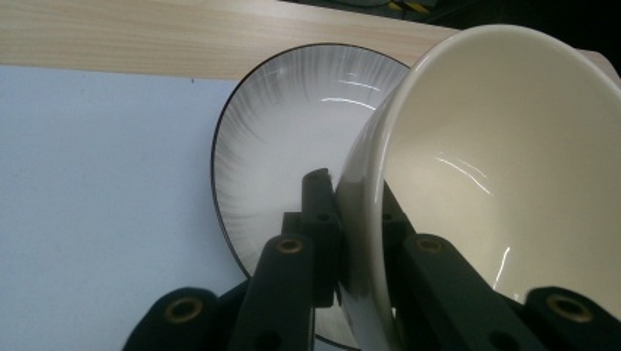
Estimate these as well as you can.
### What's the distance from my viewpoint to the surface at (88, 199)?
Relative to the camera, the surface at (88, 199) sits at a depth of 15.1 centimetres.

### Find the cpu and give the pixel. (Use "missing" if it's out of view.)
missing

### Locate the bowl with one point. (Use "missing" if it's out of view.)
(506, 161)

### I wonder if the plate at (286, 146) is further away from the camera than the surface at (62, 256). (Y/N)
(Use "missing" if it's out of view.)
Y

